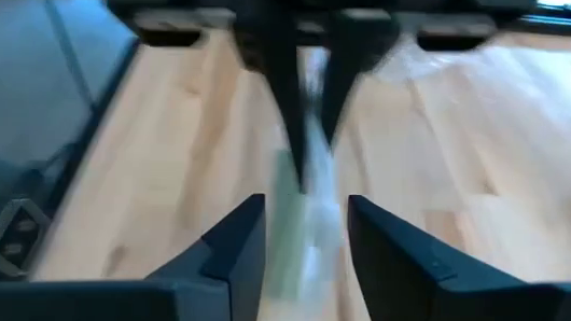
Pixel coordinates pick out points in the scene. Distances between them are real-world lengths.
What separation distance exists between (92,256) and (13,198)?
0.232 ft

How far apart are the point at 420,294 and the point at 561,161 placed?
0.434 metres

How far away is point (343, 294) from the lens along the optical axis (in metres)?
0.274

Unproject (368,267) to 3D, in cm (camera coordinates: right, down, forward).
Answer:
(2.1, 2.6, 8.8)

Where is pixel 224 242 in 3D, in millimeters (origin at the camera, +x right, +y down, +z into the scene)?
(-13, 17, 73)

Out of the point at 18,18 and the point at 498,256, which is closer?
the point at 498,256

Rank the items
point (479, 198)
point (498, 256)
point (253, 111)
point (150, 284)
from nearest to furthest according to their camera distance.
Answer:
point (150, 284) → point (498, 256) → point (479, 198) → point (253, 111)

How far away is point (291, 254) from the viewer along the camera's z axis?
0.290m

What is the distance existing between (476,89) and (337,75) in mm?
389

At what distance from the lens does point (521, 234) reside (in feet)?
1.067

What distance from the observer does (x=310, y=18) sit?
0.156 m

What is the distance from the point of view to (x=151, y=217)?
0.981 ft

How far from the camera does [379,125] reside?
1.315 feet

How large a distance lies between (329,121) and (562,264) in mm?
287

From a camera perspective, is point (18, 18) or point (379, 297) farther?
point (18, 18)

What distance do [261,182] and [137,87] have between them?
19.7 centimetres

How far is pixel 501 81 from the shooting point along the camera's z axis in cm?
48.1

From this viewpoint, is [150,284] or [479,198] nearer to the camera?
[150,284]

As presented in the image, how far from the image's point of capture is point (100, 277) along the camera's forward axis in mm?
262

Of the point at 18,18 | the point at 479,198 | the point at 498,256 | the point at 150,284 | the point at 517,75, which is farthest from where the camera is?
the point at 18,18

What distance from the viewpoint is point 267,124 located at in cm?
38.4

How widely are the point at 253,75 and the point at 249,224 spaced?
377 millimetres

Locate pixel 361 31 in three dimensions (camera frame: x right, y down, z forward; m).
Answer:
(0.032, -0.055, 0.147)
